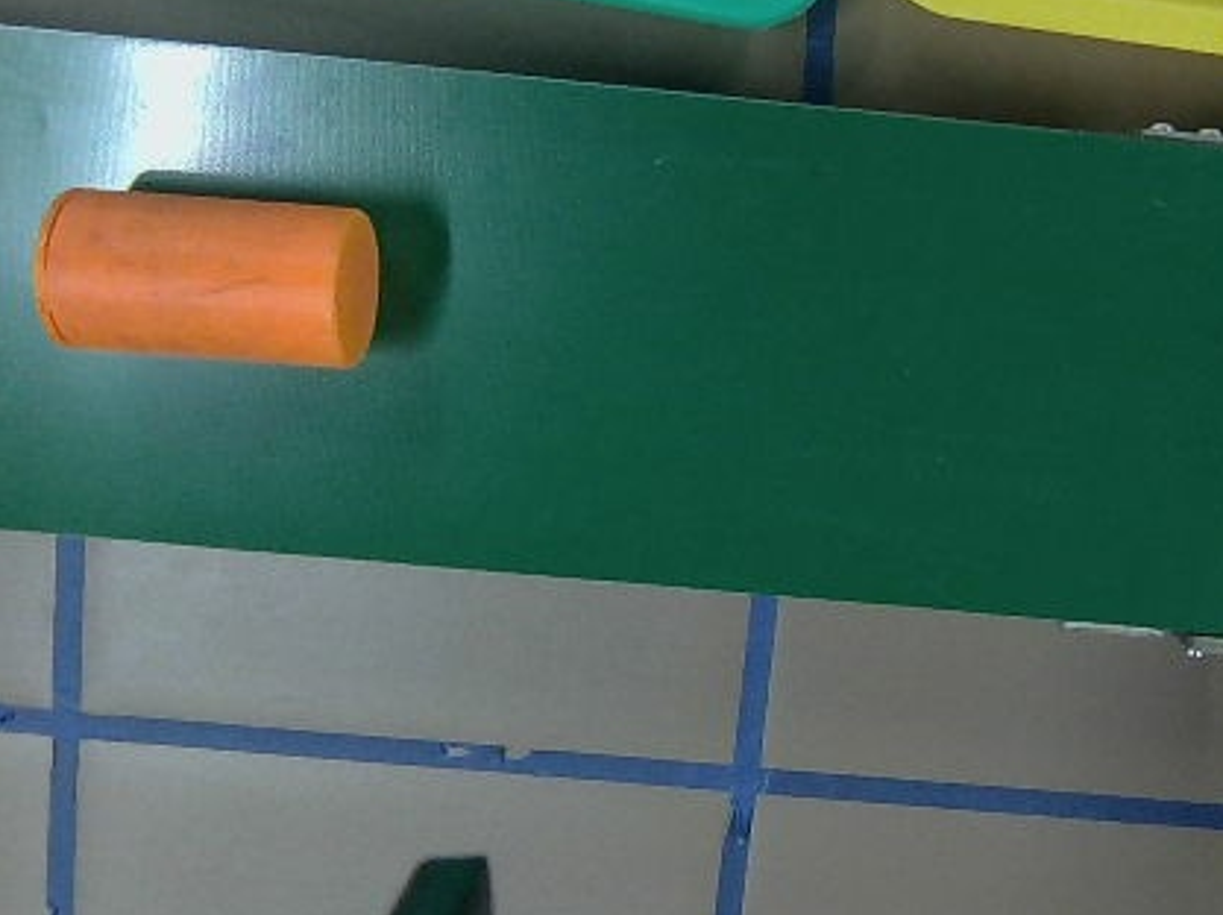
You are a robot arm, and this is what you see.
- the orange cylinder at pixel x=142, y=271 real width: 4.5 centimetres
